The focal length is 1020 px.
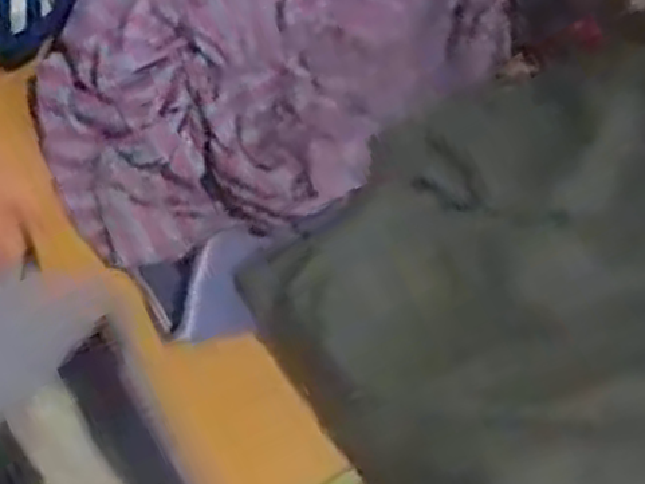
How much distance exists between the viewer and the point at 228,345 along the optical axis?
513 millimetres

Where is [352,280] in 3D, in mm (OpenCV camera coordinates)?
(11, 19, 518)

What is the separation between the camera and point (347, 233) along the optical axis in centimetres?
52.1

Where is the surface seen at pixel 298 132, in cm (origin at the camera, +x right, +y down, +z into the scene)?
(-1.5, -5.6, 52.7)

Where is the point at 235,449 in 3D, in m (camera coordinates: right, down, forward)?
(-0.045, 0.103, 0.506)

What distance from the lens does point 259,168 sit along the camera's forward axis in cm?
52.6

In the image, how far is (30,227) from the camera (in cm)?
35.6

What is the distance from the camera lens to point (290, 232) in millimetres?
520

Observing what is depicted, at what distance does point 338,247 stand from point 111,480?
18.9 centimetres

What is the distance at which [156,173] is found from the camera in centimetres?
53.0

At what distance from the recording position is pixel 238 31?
1.767ft

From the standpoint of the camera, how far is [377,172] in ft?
1.732

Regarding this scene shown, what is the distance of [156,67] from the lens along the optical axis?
20.68 inches
